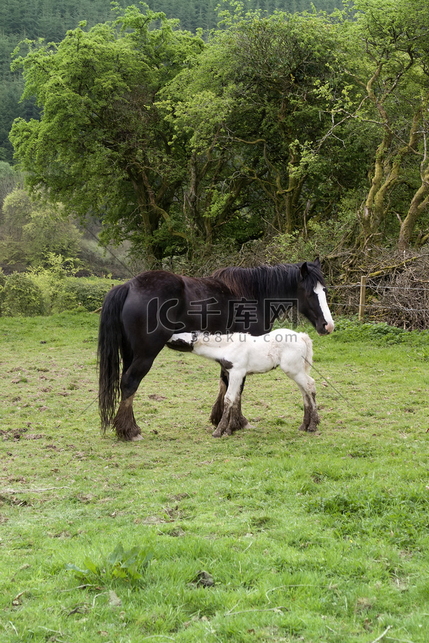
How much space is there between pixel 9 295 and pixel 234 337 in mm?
15461

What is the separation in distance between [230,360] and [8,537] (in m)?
3.20

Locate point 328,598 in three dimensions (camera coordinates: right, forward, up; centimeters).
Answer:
(57, 270, -138)

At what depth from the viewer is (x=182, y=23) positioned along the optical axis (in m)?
45.4

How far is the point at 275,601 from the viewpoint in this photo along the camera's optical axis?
106 inches

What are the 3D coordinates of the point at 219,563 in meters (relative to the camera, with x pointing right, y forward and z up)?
(0.03, 3.07, -1.37)

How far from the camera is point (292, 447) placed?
555 centimetres

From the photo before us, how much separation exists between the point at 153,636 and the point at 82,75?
19.3m

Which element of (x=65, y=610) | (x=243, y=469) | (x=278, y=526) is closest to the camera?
(x=65, y=610)

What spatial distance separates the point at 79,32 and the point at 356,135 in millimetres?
10132

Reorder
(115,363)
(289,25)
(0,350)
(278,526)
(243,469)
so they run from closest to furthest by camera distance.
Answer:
(278,526) < (243,469) < (115,363) < (0,350) < (289,25)

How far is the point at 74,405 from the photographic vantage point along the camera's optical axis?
778cm

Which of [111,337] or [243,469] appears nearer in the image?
[243,469]

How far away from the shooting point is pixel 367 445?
5398 mm

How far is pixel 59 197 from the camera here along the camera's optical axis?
20.5 meters

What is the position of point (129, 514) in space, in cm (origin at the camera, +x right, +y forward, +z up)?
(-62, 399, -141)

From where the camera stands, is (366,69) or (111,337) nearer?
(111,337)

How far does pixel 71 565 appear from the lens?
9.64 ft

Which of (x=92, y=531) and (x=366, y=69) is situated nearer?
(x=92, y=531)

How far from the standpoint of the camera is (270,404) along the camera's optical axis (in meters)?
7.61

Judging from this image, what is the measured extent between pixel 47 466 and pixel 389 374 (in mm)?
5956

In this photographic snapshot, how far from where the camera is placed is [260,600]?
2703mm

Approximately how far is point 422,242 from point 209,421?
914 centimetres
